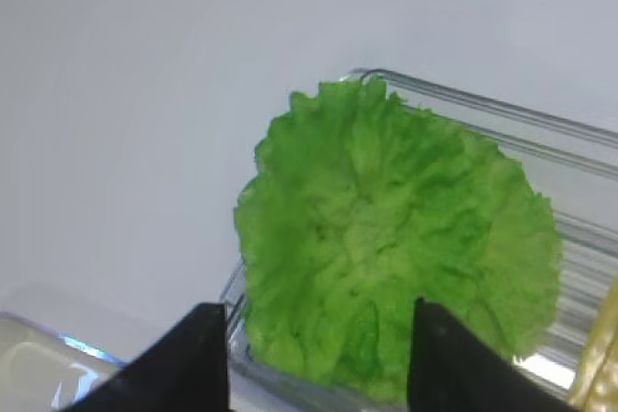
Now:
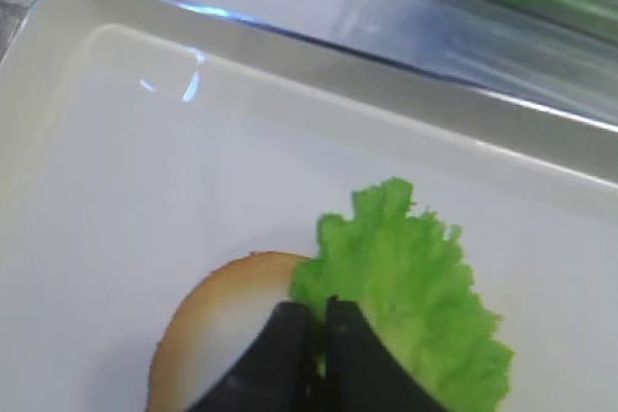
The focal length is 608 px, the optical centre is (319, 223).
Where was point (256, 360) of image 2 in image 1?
on the gripper
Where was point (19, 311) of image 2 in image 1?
out of view
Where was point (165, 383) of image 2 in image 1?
out of view
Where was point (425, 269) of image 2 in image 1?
out of view
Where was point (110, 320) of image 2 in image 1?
out of view
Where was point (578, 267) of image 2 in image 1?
out of view
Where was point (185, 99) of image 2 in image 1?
hidden
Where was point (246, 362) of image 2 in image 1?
on the gripper
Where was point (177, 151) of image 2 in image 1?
out of view
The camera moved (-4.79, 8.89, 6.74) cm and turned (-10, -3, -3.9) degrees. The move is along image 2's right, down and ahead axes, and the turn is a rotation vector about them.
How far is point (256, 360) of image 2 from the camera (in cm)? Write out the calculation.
In image 1: it moves with the camera, so can't triangulate
Depth ≈ 9.2 cm
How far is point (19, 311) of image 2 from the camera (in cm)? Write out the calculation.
In image 1: out of view, so can't triangulate
Depth ≈ 27.0 cm
